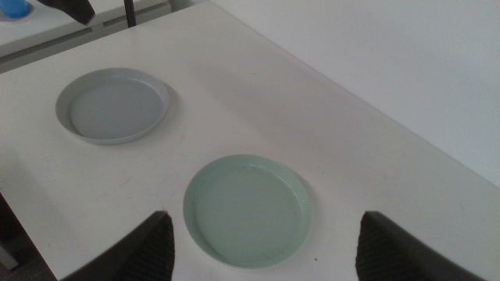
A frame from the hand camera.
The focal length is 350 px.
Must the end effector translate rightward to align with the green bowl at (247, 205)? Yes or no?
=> No.
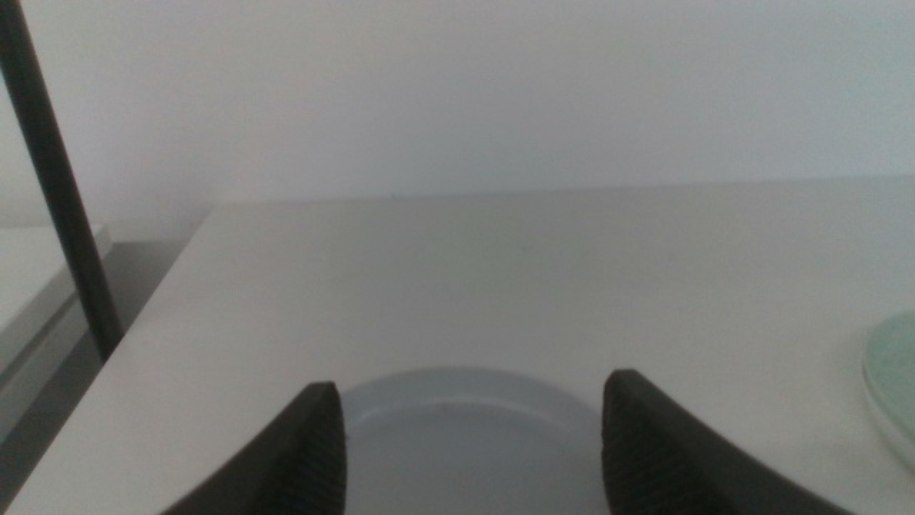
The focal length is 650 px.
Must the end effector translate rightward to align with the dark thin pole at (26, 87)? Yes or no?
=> No.
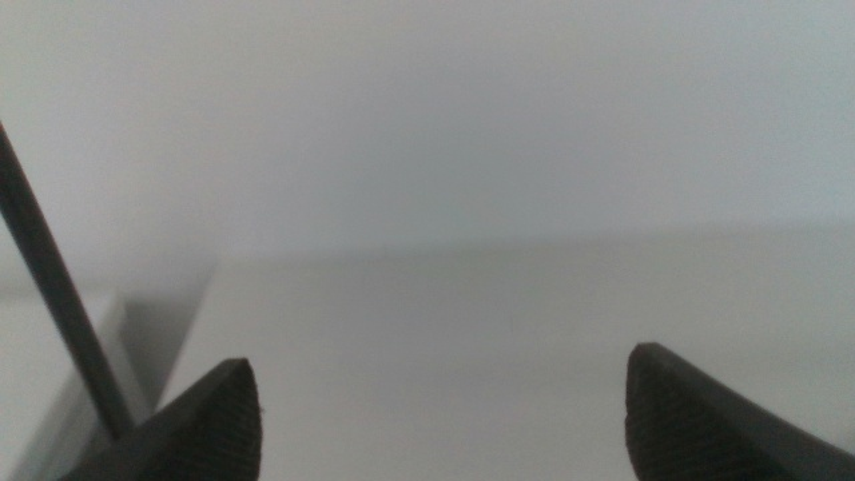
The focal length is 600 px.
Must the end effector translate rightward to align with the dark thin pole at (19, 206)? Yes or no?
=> No.
